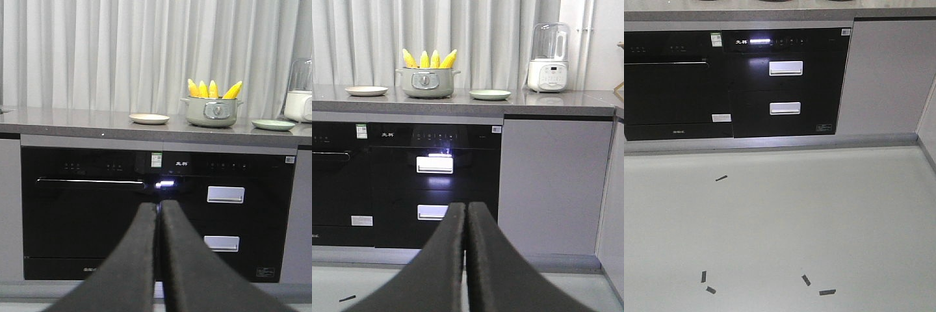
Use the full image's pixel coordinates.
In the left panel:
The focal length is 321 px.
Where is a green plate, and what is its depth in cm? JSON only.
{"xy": [273, 125], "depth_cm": 148.3}
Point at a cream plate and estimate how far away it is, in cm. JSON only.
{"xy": [149, 119], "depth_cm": 156.2}
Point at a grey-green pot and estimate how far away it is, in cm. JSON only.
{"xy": [210, 112], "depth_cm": 142.2}
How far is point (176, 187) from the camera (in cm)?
140.3
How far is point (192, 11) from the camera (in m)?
1.853
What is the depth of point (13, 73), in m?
1.880
